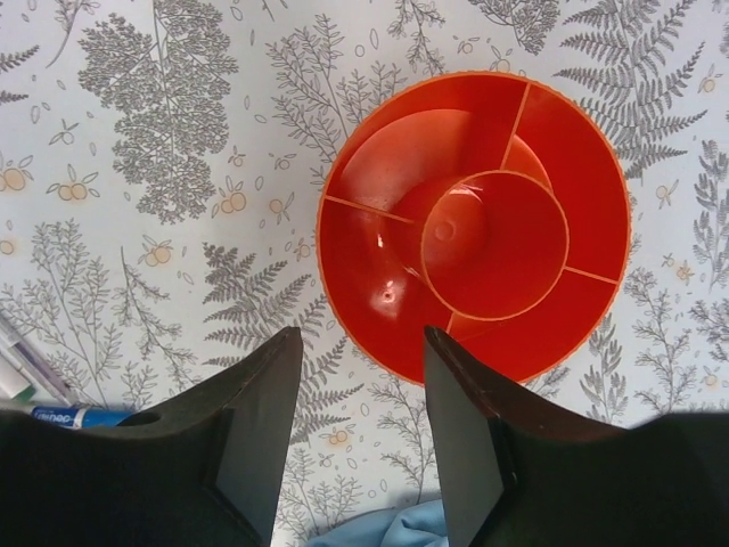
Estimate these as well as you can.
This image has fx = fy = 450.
Checking the surface at [575, 248] against the surface at [710, 228], the one with less depth is the surface at [575, 248].
The front-to-back separation from the surface at [579, 170] back to the surface at [698, 65] is 0.074 m.
The 3D distance between the surface at [579, 170] and the surface at [366, 30] comes to 0.150 m.
